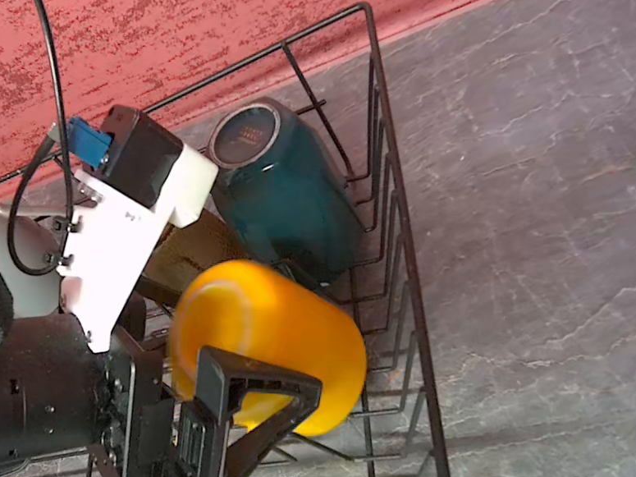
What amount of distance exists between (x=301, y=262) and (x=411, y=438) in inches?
4.89

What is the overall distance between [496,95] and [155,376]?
1.136ft

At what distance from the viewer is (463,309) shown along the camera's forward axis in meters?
0.379

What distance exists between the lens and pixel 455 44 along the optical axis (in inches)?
19.54

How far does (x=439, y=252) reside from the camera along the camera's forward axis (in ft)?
1.330

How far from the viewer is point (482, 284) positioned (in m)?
0.382

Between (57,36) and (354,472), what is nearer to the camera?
(354,472)

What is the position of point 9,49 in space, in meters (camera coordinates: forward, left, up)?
(0.540, 0.317, 0.180)

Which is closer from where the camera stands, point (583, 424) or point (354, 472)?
point (583, 424)

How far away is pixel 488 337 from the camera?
0.363 m

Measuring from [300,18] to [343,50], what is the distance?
55 millimetres

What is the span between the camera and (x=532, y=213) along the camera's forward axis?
1.296 feet

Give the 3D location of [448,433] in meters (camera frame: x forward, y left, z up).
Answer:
(0.343, -0.076, -0.112)

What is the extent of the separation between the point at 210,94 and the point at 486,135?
0.299 metres

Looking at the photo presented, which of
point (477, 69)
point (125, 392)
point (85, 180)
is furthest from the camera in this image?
point (477, 69)

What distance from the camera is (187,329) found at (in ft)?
0.913

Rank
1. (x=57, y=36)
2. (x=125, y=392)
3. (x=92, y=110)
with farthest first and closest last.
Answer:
(x=92, y=110) > (x=57, y=36) > (x=125, y=392)

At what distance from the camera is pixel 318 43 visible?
1.844 feet

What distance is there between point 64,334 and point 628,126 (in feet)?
1.210

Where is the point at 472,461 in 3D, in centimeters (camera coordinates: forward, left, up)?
(33.1, -8.7, -12.3)

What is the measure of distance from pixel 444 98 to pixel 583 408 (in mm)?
246

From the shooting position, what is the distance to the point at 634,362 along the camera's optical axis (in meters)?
0.328

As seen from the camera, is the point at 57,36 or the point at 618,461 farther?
the point at 57,36
